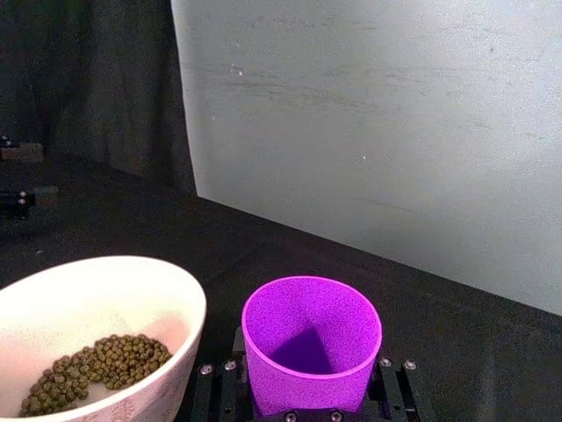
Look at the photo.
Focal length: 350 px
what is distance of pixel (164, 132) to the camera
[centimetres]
It's roughly 84.2 centimetres from the lens.
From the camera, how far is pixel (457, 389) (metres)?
Around 0.259 metres.
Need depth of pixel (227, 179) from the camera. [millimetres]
I'd estimate 932 millimetres.
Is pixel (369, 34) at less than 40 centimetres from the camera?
no
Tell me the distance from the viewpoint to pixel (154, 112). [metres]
It's 0.843 metres away.
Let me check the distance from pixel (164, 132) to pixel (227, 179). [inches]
7.8 inches
